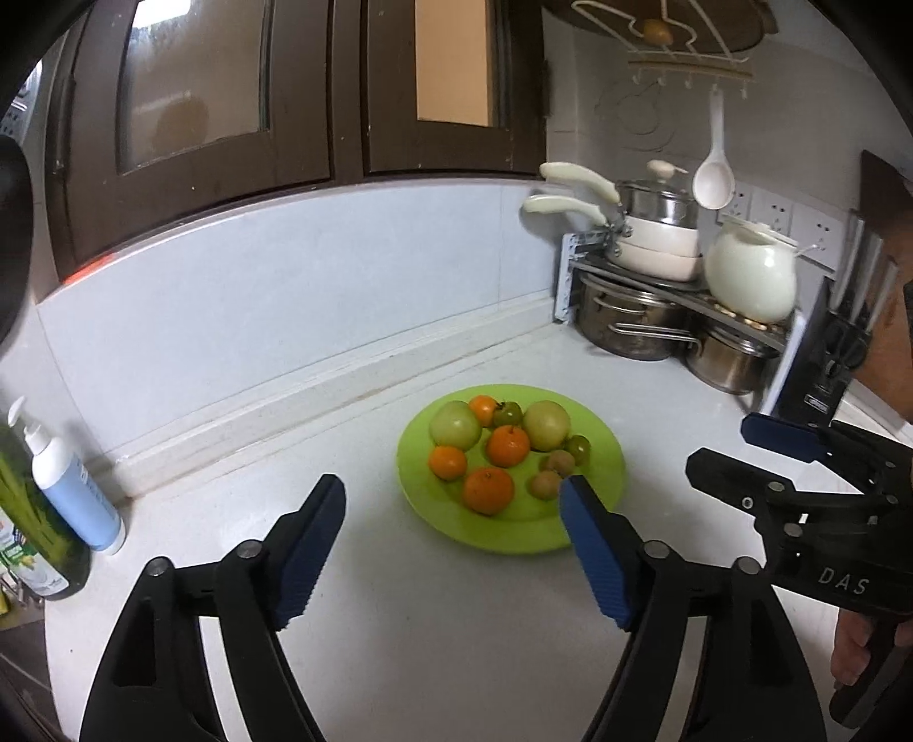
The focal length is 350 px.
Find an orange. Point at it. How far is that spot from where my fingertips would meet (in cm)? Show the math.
Where the fingertips would meet: pixel (452, 479), depth ≈ 13.1 cm
Orange: pixel (486, 488), depth ≈ 27.1 cm
Ahead = object depth - fingertip depth = 27.1 - 13.1 = 14.0 cm
Right of the fingertips ≈ 2.7 cm
Down from the fingertips ≈ 4.6 cm
Distance = √(ahead² + right² + down²) = √(14.0² + 2.7² + 4.6²) = 15.0 cm
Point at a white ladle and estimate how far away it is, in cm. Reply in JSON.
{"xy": [714, 181], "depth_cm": 35.4}
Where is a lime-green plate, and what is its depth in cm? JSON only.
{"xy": [530, 527], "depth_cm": 26.4}
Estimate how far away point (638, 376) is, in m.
0.472
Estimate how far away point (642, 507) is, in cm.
28.1
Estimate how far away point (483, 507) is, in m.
0.270
